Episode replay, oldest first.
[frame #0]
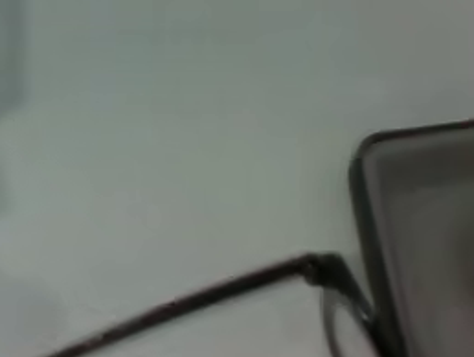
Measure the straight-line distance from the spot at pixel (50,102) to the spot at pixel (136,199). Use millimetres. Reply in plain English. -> Just about 35 millimetres.
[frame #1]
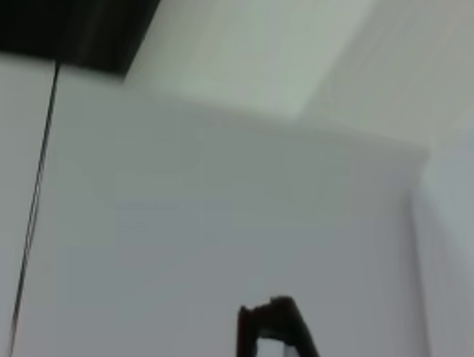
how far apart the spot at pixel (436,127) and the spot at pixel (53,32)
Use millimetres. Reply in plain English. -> Around 2426 millimetres.
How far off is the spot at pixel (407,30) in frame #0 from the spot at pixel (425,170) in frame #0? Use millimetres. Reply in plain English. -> Straight line: 44 millimetres.
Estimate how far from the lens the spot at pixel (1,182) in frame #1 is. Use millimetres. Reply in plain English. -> The spot at pixel (1,182) in frame #1 sits about 922 millimetres away.
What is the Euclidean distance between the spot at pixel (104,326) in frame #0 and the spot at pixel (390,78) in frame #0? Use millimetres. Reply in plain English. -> It's about 102 millimetres.
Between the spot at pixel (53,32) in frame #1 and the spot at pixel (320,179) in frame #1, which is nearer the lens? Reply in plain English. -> The closer one is the spot at pixel (320,179) in frame #1.
